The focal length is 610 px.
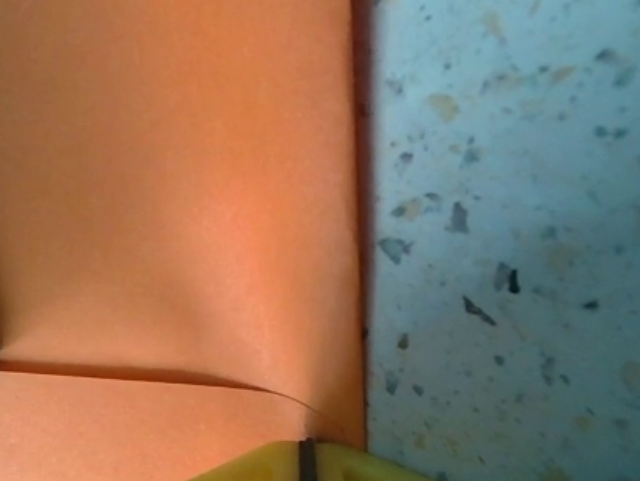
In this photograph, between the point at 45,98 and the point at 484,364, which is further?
the point at 45,98

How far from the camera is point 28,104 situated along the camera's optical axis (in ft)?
0.33

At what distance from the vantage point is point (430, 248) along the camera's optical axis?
0.07 meters

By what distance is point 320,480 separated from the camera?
7.6 centimetres

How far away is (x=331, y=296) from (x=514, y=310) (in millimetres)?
24

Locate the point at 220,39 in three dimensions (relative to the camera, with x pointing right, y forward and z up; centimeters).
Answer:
(-1.2, 7.3, 2.4)

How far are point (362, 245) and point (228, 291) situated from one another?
0.080 feet

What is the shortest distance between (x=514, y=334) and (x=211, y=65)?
4.8cm

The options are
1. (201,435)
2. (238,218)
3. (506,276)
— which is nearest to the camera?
(506,276)

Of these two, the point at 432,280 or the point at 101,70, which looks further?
the point at 101,70

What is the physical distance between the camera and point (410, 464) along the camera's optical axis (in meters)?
0.08

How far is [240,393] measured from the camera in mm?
94

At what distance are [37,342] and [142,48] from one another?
68 mm

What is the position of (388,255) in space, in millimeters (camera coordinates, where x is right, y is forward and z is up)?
(8, 71, -2)

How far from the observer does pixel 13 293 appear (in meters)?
0.12

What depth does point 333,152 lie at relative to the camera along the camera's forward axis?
0.07 meters

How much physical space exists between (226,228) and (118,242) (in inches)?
0.99

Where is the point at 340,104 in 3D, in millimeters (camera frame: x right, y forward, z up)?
(2, 67, 15)

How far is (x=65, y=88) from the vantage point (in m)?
0.09

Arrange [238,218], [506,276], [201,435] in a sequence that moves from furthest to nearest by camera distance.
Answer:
[201,435], [238,218], [506,276]

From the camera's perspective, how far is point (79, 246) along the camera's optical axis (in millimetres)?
104

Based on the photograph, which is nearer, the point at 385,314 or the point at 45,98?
the point at 385,314
